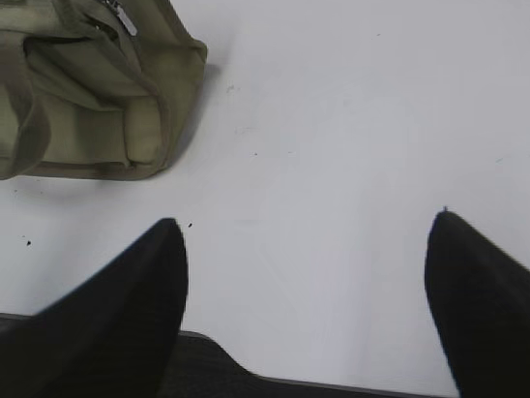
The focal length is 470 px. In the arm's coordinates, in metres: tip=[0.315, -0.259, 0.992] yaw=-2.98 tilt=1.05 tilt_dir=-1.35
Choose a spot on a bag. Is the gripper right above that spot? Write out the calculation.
Bag: pixel (102, 64)
Spot straight below the gripper: (336, 396)
Gap right in the image: about -0.148 m
Gap up in the image: about 0.195 m
Image right, in the arm's axes = (cos(yaw), sin(yaw)) = (cos(-2.98), sin(-2.98)) = (-0.987, -0.161)
Image up, in the arm's axes = (-sin(yaw), cos(yaw)) = (0.161, -0.987)
Move = gap right * image right + gap up * image up = -0.148 * (-0.987, -0.161) + 0.195 * (0.161, -0.987) = (0.177, -0.169) m
Target = tip + move = (0.315, -0.259) + (0.177, -0.169) = (0.492, -0.428) m
Distance to move = sqrt(0.177^2 + (-0.169)^2) = 0.245 m
Lined up (within 0.02 m)? 0.245 >= 0.02, so no
